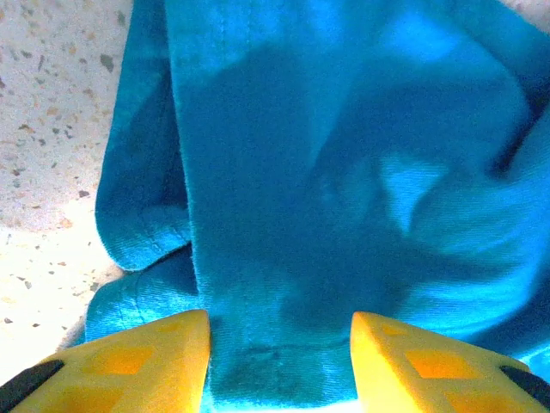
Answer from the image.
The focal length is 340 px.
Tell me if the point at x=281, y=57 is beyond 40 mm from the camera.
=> yes
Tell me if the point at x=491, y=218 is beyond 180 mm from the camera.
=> no
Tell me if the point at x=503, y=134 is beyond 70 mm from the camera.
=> yes
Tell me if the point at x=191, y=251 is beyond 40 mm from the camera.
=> yes
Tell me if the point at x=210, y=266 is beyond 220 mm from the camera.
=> no
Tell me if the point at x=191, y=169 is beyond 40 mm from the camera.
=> yes
